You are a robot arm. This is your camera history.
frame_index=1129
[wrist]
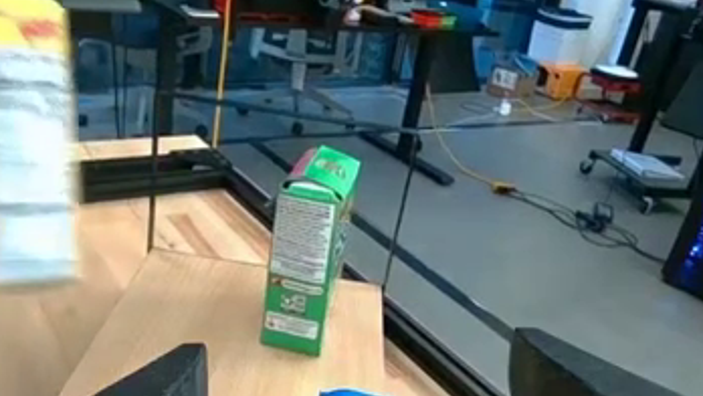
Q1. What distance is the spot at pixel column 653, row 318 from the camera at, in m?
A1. 2.53

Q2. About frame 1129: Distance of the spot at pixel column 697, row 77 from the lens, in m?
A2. 4.31

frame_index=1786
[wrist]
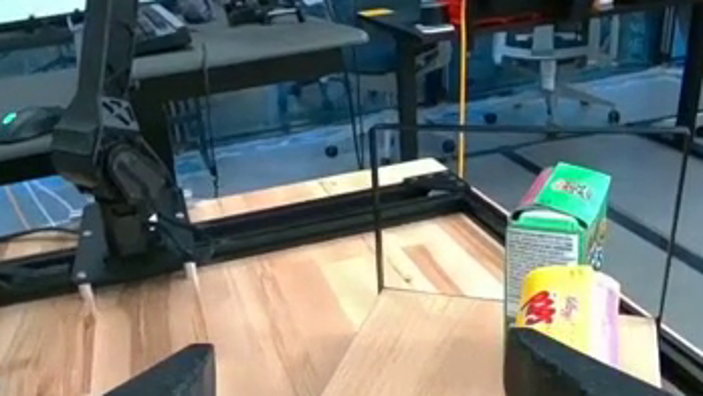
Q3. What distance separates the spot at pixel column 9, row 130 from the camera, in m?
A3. 0.98

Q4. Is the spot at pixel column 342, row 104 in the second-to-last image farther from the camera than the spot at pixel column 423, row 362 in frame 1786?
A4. Yes.

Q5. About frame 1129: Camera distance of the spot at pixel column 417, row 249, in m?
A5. 2.77

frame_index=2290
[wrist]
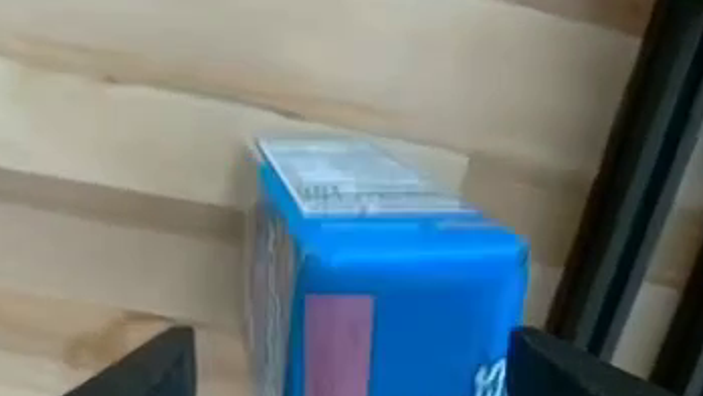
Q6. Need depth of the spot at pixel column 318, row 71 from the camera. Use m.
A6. 0.22

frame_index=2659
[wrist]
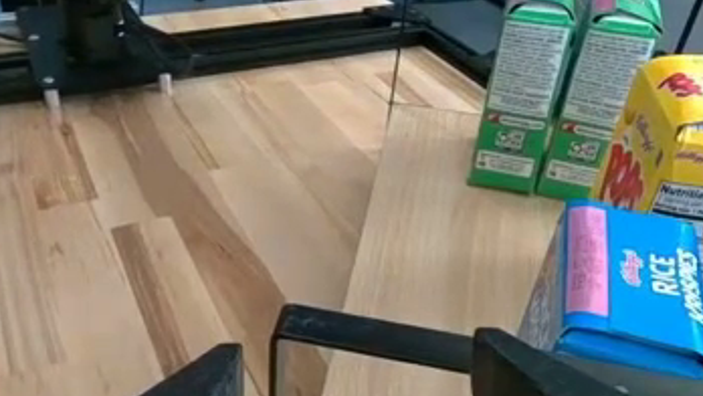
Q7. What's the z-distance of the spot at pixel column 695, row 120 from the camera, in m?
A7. 0.28

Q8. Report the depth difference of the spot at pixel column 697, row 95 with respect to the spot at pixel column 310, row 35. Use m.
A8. -0.47

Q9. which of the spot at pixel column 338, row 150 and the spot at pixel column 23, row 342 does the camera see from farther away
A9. spot at pixel column 338, row 150

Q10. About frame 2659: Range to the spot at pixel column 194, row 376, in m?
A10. 0.08

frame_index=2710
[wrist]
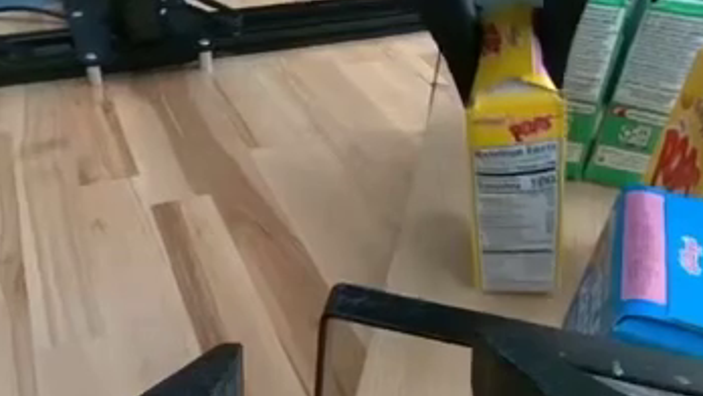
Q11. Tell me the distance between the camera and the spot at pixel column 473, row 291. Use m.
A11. 0.35

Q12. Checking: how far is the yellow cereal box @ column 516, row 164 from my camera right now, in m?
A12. 0.31

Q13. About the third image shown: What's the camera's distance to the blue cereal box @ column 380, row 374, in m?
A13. 0.12

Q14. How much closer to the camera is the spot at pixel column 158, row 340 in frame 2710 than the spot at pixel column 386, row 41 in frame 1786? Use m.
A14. 2.80

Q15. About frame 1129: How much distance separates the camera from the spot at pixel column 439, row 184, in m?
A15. 3.51

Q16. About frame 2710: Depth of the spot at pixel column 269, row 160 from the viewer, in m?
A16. 0.52

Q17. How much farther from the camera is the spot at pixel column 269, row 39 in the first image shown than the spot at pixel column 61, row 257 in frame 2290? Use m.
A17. 3.54

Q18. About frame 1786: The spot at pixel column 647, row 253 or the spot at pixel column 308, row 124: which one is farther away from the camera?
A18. spot at pixel column 308, row 124

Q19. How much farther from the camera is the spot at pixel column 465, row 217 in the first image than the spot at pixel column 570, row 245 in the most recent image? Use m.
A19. 2.79

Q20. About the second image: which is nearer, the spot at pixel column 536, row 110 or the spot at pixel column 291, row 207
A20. spot at pixel column 291, row 207

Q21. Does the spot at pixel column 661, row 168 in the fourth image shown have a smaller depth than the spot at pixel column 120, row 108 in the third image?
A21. No.

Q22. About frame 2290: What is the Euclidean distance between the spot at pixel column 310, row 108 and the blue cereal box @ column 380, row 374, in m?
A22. 0.12

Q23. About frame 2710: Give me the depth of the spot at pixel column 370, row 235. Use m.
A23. 0.46

